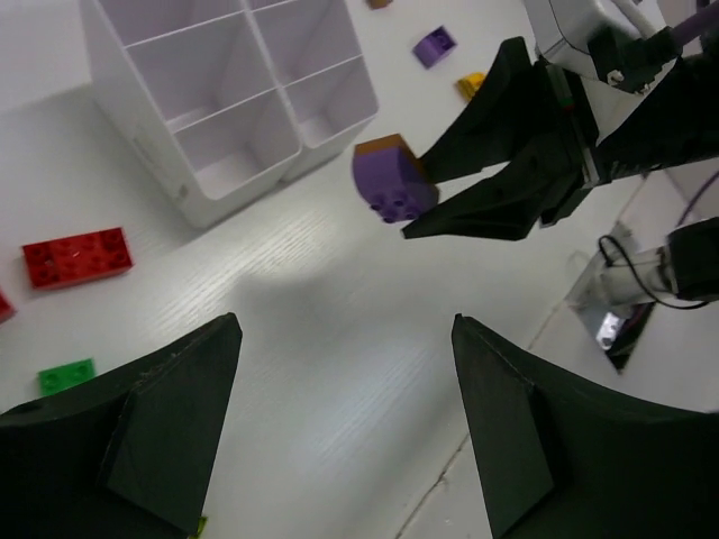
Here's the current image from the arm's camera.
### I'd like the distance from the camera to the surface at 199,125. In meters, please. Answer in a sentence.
The surface at 199,125 has a depth from the camera of 0.303m.

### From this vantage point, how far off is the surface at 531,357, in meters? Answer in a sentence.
From the lens, the surface at 531,357 is about 0.102m away.

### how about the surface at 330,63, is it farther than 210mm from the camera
Yes

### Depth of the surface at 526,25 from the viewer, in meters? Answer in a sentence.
From where the picture was taken, the surface at 526,25 is about 0.692m away.

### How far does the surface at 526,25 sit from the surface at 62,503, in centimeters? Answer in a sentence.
The distance of the surface at 62,503 from the surface at 526,25 is about 81.5cm.

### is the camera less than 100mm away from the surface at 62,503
Yes

